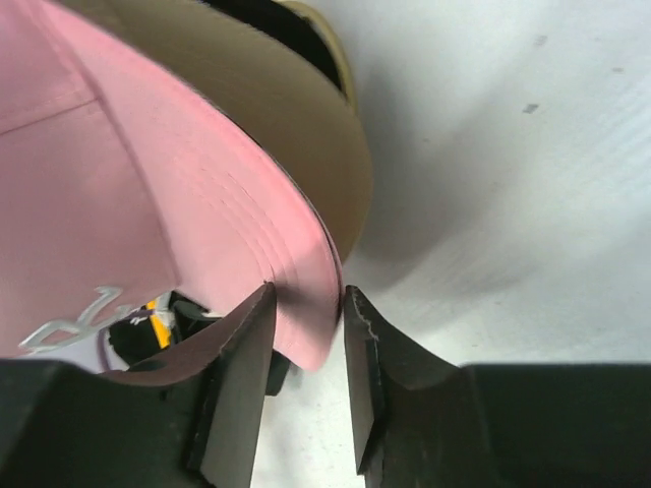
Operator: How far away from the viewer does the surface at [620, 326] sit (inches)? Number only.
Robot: 5.5
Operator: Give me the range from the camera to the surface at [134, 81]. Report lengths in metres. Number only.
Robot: 0.124
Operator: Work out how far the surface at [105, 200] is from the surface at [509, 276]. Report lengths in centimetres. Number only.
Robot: 16.7
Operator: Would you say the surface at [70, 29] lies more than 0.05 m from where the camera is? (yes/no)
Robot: yes
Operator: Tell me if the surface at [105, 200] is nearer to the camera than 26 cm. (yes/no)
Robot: yes
